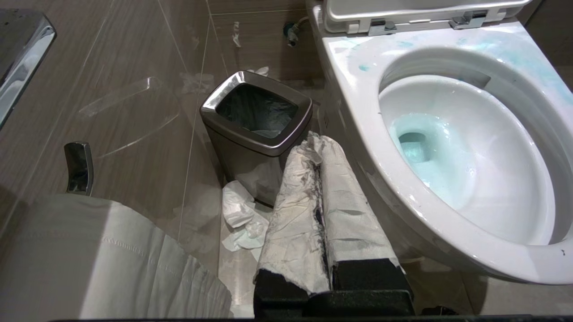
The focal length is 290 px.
> Pick the nearer of point (281, 27) and point (138, 19).
point (138, 19)
> For point (298, 113) and point (16, 182), which is farther from the camera?
point (298, 113)
> Now determine: point (434, 198) or point (85, 115), which is farther from the camera?
point (434, 198)
> Depth estimate for point (198, 16), please.
about 774 millimeters
> How far would I have to move to get from point (85, 115) to point (138, 19) in a straight line?
about 207 millimeters
> I need the actual distance from point (298, 113) to point (281, 27), not the on-screen one.
about 474 millimeters
